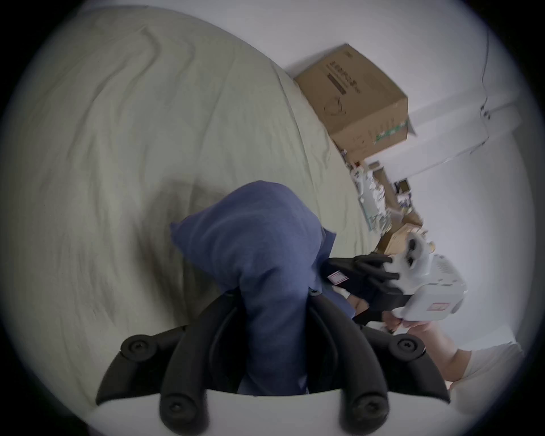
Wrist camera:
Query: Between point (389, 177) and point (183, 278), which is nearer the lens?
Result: Point (183, 278) is the nearer one.
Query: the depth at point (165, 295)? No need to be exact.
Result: Maybe 9 centimeters.
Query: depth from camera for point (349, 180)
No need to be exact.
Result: The depth is 68 centimeters.
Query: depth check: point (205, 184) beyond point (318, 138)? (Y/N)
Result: N
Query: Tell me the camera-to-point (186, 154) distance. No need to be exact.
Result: Its depth is about 14 centimeters.
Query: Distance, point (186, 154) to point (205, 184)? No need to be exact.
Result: Just about 4 centimeters.
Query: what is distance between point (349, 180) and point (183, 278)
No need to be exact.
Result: That's roughly 74 centimeters.
